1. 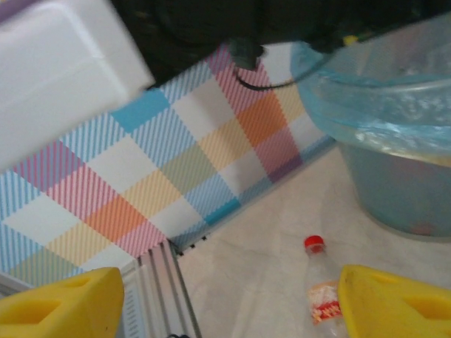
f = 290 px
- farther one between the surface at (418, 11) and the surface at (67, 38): The surface at (418, 11)
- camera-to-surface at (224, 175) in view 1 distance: 60.8cm
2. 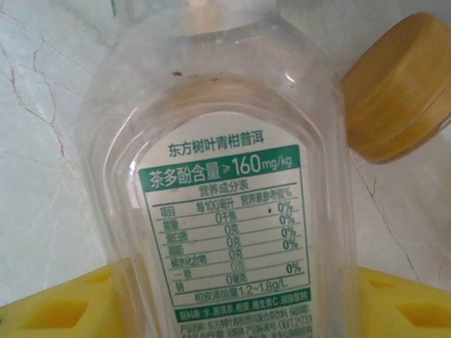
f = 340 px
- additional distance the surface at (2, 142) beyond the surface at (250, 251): 5.1cm
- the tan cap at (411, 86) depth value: 7.5cm
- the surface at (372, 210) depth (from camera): 12.7cm
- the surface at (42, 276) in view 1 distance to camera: 57.1cm
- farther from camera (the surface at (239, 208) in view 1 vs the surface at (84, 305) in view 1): The surface at (239, 208) in view 1
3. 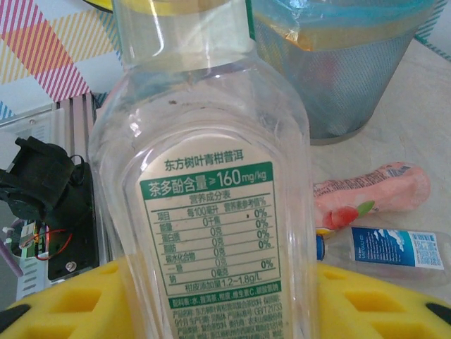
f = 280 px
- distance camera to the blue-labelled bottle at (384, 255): 30.4cm
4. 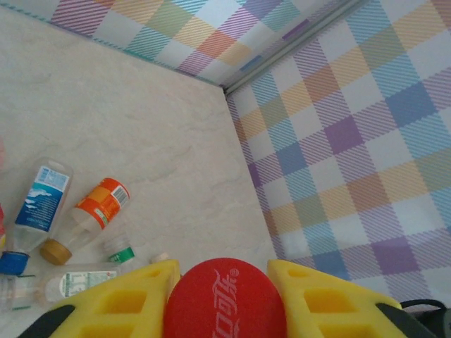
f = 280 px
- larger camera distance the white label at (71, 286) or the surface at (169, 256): The surface at (169, 256)
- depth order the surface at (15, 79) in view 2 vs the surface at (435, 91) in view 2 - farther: The surface at (15, 79) in view 2
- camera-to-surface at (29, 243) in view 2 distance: 12.7cm
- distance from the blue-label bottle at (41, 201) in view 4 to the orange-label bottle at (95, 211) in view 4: 7.5cm
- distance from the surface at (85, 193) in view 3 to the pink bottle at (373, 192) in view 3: 42.8cm
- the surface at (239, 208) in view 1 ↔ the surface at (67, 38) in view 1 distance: 53.2cm
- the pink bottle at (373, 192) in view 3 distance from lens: 34.0cm
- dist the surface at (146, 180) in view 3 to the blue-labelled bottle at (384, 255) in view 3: 32.4cm
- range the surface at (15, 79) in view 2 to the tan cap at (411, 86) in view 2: 12.1cm
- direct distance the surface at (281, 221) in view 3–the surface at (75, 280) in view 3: 5.7cm
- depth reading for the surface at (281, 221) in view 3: 6.9cm
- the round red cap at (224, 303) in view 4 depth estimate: 6.6cm
